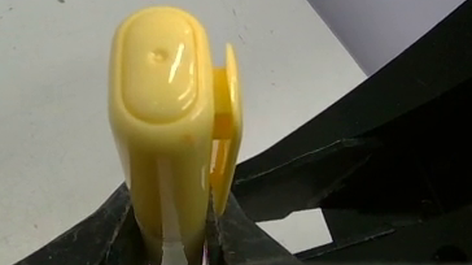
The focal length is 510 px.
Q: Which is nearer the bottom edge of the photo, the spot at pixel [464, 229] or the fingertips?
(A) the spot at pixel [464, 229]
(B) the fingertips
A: A
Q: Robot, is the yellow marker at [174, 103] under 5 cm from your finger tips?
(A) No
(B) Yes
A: A
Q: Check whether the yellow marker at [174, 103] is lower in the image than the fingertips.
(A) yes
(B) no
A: B
